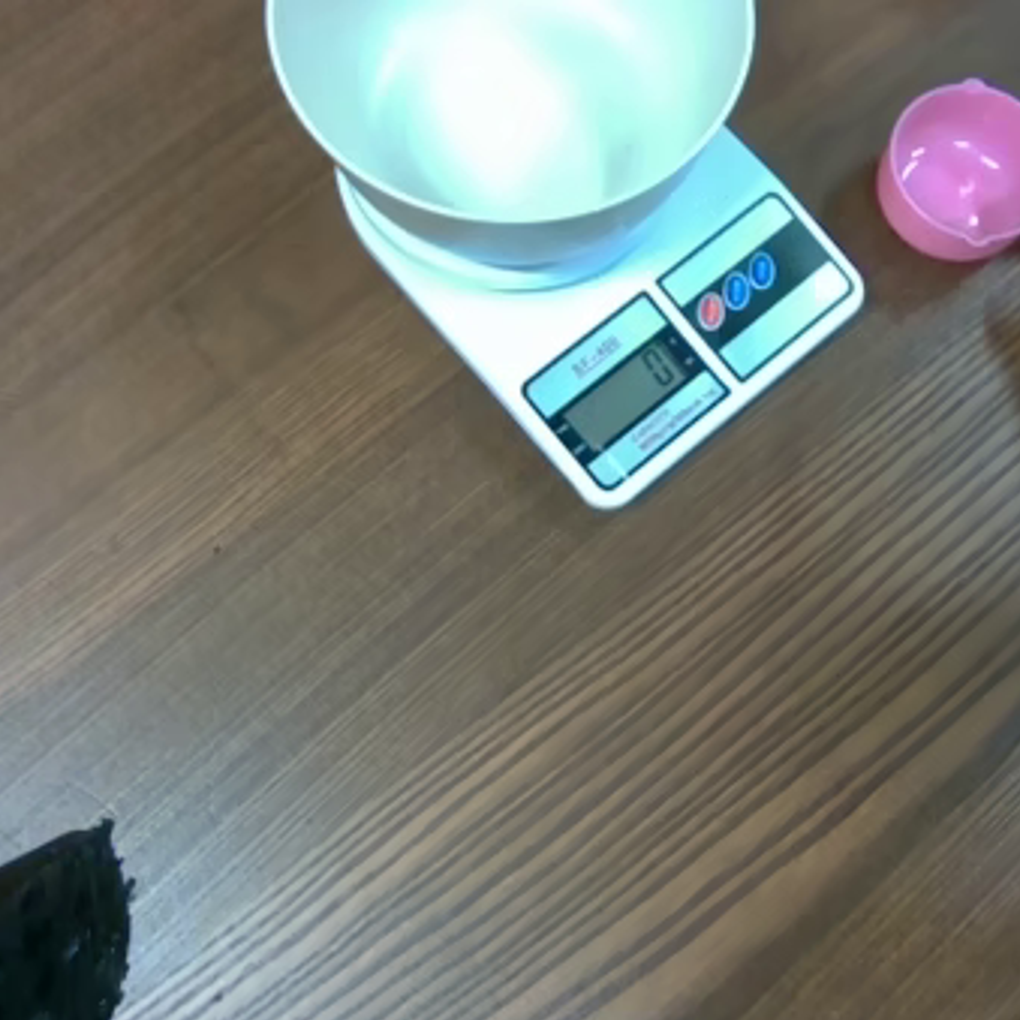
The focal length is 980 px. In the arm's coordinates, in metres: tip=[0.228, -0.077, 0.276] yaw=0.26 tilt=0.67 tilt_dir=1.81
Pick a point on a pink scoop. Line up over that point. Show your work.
Pink scoop: at (976, 170)
Spot straight below the gripper: (587, 792)
Error right in the image ≈ 0.166 m
Error up in the image ≈ 0.261 m
Image right, in the arm's axes = (cos(yaw), sin(yaw)) = (cos(0.26), sin(0.26)) = (0.966, 0.257)
Image up, in the arm's axes = (-sin(yaw), cos(yaw)) = (-0.257, 0.966)
Move = error right × image right + error up × image up = 0.166 × (0.966, 0.257) + 0.261 × (-0.257, 0.966) = (0.093, 0.295) m
Target = tip + move = (0.228, -0.077) + (0.093, 0.295) = (0.321, 0.218) m
Distance to move = √(0.093² + 0.295²) = 0.309 m
Lined up before the move (within 0.02 m)? 0.309 ≥ 0.02, so no
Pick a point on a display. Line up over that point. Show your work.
Display: at (642, 380)
Spot straight below the gripper: (587, 792)
Error right in the image ≈ 0.021 m
Error up in the image ≈ 0.162 m
Image right, in the arm's axes = (cos(yaw), sin(yaw)) = (cos(0.26), sin(0.26)) = (0.966, 0.257)
Image up, in the arm's axes = (-sin(yaw), cos(yaw)) = (-0.257, 0.966)
Move = error right × image right + error up × image up = 0.021 × (0.966, 0.257) + 0.162 × (-0.257, 0.966) = (-0.021, 0.162) m
Target = tip + move = (0.228, -0.077) + (-0.021, 0.162) = (0.207, 0.085) m
Distance to move = √((-0.021)² + 0.162²) = 0.163 m
Lined up before the move (within 0.02 m)? 0.163 ≥ 0.02, so no
